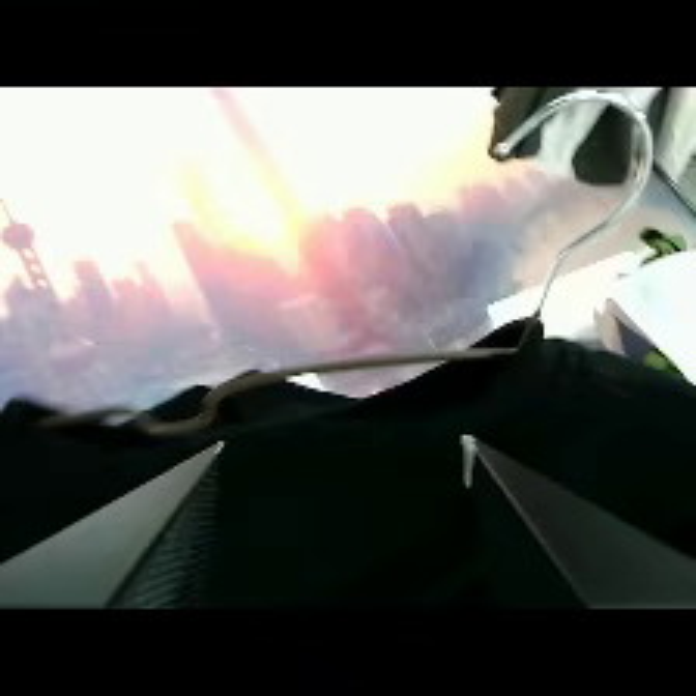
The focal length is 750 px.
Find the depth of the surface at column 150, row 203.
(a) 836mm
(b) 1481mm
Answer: a
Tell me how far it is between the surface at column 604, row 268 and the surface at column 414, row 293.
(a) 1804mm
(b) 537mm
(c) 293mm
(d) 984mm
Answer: c
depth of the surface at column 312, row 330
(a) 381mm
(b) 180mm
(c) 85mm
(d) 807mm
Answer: d
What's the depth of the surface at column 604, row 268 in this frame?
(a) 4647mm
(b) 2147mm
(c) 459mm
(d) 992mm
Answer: d
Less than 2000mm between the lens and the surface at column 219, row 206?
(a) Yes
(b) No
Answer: a
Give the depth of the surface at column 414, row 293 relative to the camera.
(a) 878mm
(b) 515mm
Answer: a
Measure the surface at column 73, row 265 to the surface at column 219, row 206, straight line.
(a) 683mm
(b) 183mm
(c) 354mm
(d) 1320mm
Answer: b
